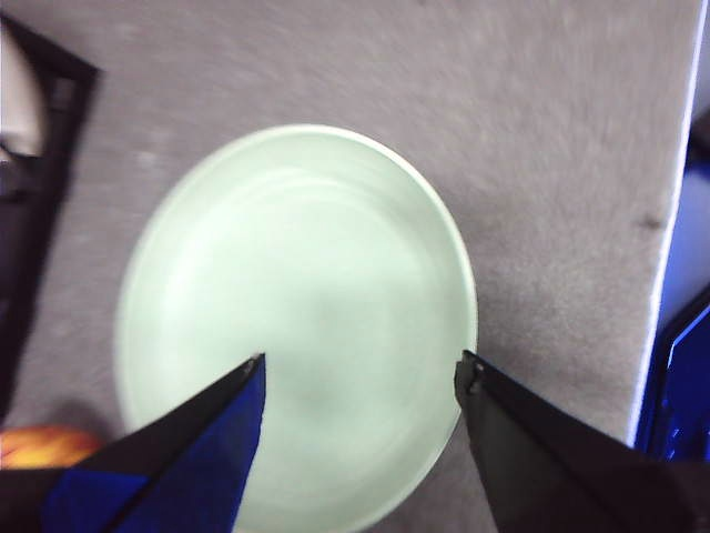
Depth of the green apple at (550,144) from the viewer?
The camera can't see the green apple from here.
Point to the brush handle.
I can't find the brush handle in this picture.
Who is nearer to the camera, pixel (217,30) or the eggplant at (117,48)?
This photo doesn't show any eggplant.
